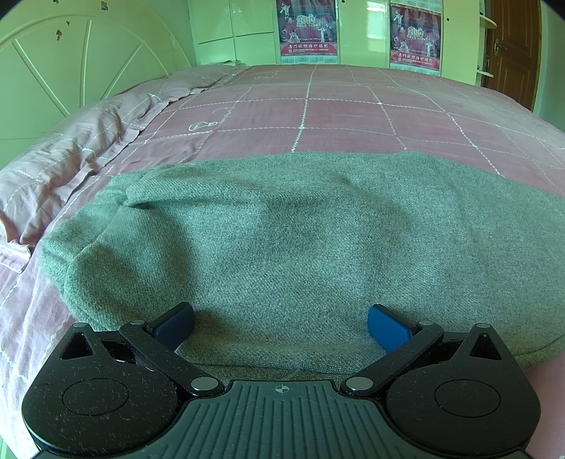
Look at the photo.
viewer distance to the rumpled pink quilt at (71, 165):
13.3 inches.
viewer distance to the point at (335, 210):
7.5 inches.
viewer distance to the point at (121, 147):
17.0 inches.
viewer distance to the point at (162, 224):
6.9 inches.
viewer distance to the pink checked bed at (317, 113):
16.8 inches.
viewer distance to the point at (361, 251):
6.4 inches.
the point at (376, 347) camera distance:
4.5 inches.
camera range to the point at (299, 227):
7.1 inches.
